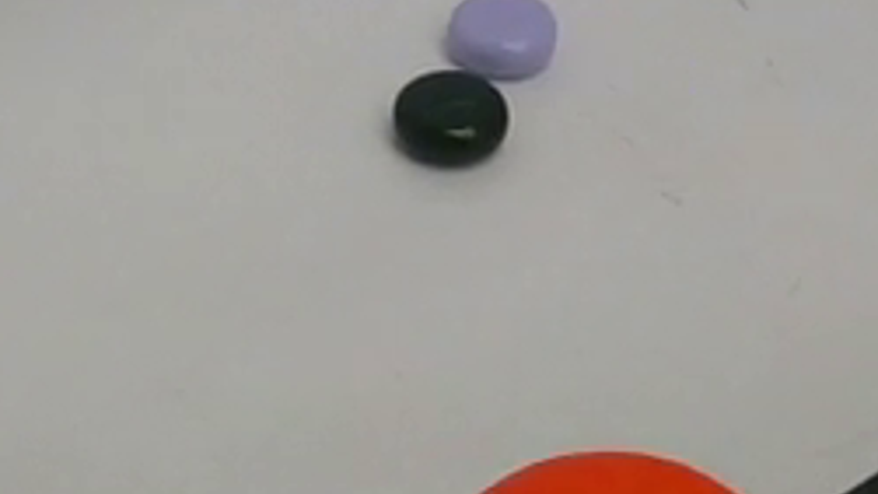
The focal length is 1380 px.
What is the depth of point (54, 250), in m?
0.53
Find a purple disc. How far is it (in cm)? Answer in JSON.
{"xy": [501, 33], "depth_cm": 61.3}
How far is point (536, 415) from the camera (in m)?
0.50
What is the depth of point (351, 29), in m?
0.63
